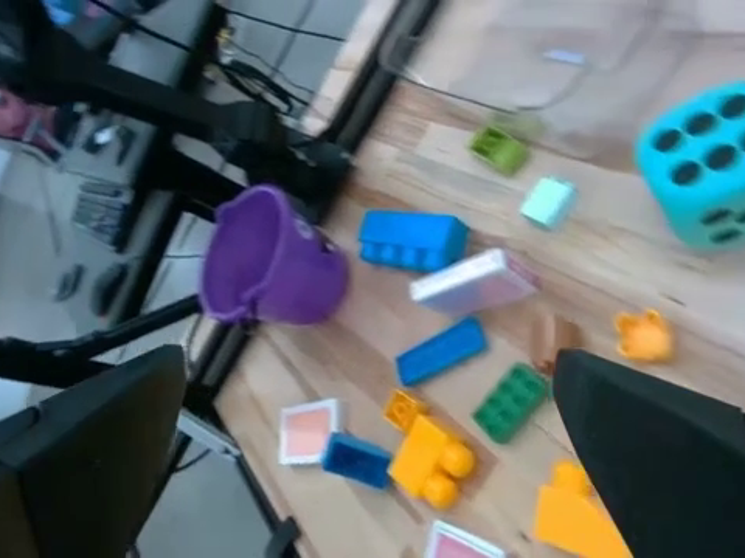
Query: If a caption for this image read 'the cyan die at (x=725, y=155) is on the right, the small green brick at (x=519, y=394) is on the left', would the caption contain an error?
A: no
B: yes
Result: A: no
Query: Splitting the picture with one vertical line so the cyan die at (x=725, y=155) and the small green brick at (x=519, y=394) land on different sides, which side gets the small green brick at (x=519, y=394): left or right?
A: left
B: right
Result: A: left
